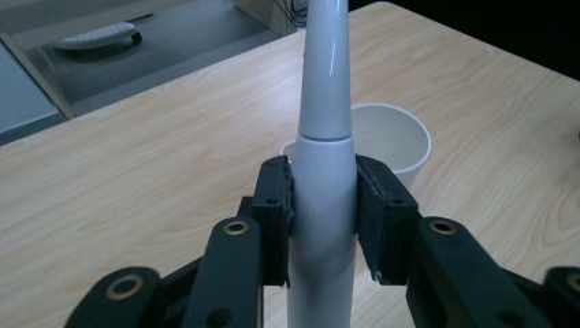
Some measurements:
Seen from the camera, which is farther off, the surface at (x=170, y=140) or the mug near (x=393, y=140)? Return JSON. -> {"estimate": "surface at (x=170, y=140)"}
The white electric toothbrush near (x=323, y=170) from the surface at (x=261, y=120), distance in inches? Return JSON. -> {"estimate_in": 12.1}
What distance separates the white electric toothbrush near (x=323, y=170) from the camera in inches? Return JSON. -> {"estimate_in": 3.5}
